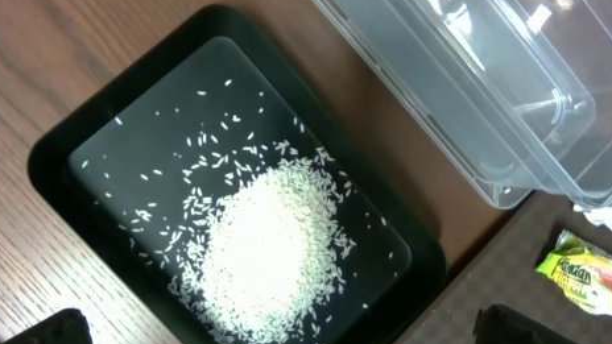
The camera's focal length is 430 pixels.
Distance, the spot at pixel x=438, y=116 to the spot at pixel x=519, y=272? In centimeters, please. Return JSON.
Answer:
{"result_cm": 15.6}
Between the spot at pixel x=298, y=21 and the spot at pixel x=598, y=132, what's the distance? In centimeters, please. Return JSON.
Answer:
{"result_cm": 25.4}
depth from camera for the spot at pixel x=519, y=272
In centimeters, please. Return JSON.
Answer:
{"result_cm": 38.5}
